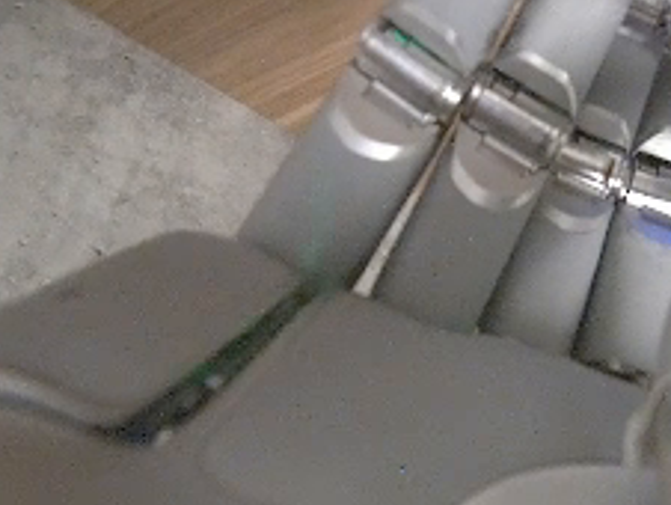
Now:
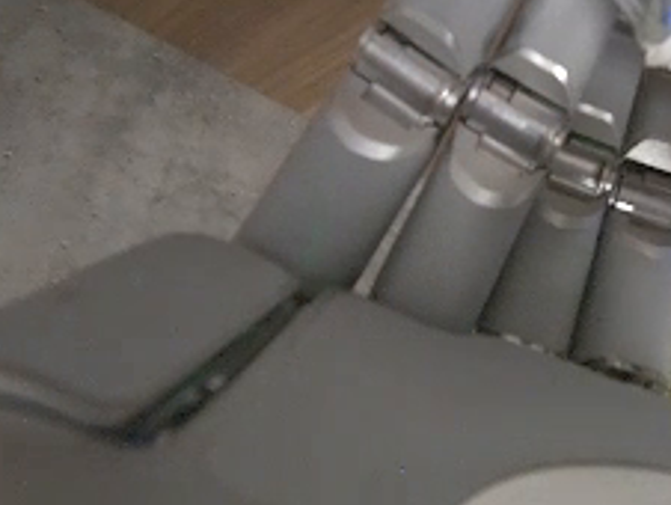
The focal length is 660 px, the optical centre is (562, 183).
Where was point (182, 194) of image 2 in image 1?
[146, 197]
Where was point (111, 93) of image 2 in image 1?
[82, 93]
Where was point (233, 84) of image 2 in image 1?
[206, 89]
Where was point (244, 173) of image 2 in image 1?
[211, 178]
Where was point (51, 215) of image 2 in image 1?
[12, 212]
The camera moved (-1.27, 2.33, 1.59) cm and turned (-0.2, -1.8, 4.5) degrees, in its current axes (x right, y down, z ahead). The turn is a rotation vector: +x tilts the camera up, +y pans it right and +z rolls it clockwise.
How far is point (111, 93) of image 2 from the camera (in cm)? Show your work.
Match in image 1: (82, 93)
Lens distortion: small, but non-square pixels can throw off triangulation
Depth ≈ 45.5 cm
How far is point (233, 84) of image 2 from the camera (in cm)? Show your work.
Match in image 1: (206, 89)
Lens distortion: small, but non-square pixels can throw off triangulation
Depth ≈ 53.8 cm
